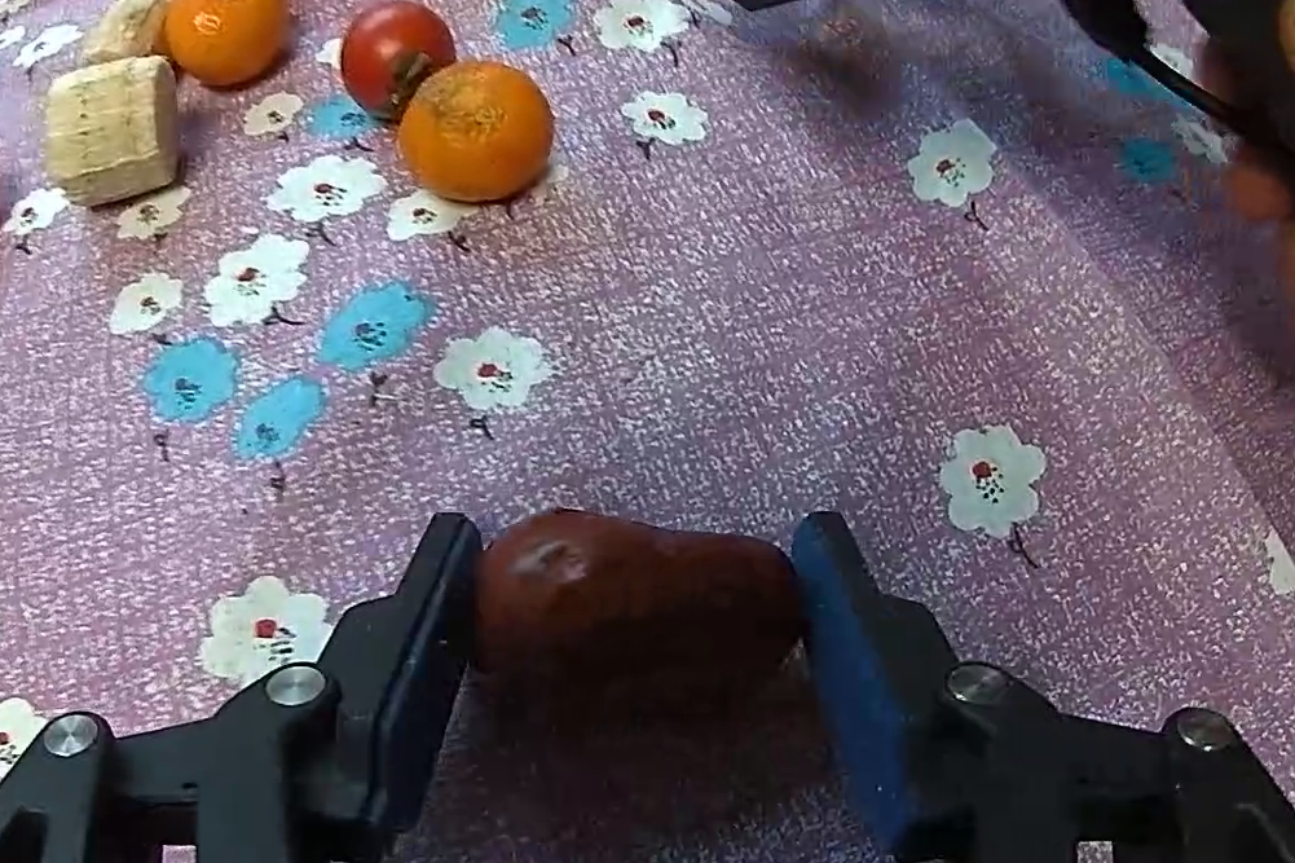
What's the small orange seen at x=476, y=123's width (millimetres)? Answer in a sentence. The small orange seen at x=476, y=123 has a width of 33 millimetres.
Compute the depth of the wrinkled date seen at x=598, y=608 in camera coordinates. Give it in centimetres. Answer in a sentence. The distance between the lens and the wrinkled date seen at x=598, y=608 is 9.5 centimetres.
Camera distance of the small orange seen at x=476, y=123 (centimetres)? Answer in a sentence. The small orange seen at x=476, y=123 lies at roughly 15.8 centimetres from the camera.
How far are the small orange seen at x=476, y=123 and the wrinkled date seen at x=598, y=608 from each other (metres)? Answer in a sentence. The small orange seen at x=476, y=123 and the wrinkled date seen at x=598, y=608 are 0.103 metres apart.
